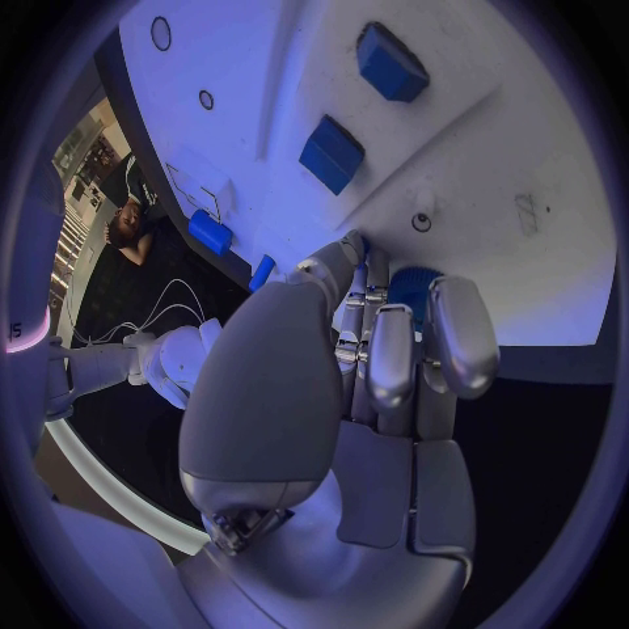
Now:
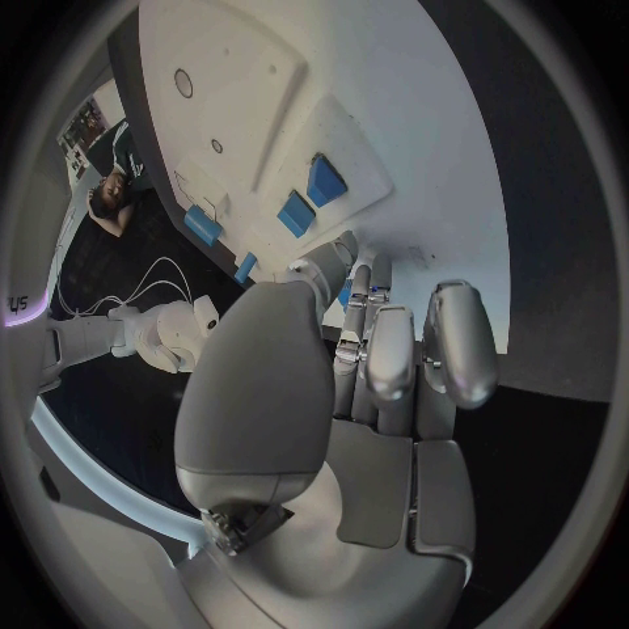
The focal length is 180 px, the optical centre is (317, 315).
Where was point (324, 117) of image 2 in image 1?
out of view
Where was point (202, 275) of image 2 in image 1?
[223, 297]
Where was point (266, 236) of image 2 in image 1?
[285, 225]
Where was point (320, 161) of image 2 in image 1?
[374, 36]
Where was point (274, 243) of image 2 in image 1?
[296, 233]
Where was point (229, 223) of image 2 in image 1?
[239, 222]
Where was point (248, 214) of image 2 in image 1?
[258, 198]
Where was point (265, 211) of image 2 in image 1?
[280, 183]
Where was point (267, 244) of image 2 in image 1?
[288, 238]
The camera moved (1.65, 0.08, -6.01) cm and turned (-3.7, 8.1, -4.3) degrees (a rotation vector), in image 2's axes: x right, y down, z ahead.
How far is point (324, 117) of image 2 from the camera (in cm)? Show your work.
Match in image 1: out of view, so can't triangulate
Depth ≈ 6.6 cm
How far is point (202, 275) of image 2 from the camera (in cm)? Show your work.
Match in image 1: (223, 297)
Lens distortion: too large to triangulate
Depth ≈ 91.0 cm
